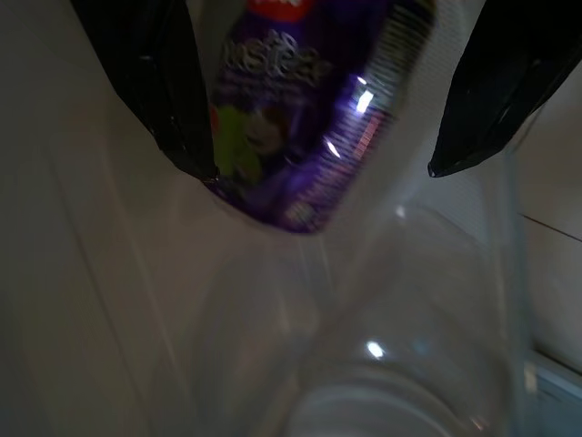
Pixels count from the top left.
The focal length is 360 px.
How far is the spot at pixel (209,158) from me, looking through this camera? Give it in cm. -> 10.6 centimeters.
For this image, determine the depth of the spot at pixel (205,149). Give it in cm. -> 10.5 centimeters.
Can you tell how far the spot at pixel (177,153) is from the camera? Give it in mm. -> 89 millimeters.
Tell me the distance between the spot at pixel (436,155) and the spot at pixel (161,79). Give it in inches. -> 3.1 inches.
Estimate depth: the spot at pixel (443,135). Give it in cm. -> 10.2 centimeters.
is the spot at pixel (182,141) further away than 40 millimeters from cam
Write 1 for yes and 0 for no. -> 1
